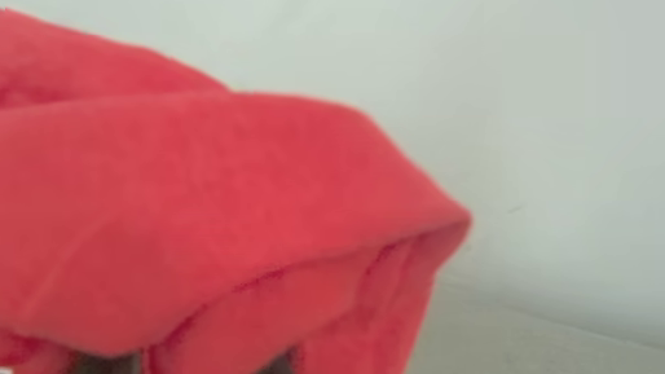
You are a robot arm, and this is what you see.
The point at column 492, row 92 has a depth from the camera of 56 cm.
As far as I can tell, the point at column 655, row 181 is 65 cm from the camera.
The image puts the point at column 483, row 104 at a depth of 57 cm.
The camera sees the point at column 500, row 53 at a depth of 54 cm.
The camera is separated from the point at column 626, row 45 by 56 cm.
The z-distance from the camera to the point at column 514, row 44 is 54 cm.
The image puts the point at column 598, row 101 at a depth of 59 cm.
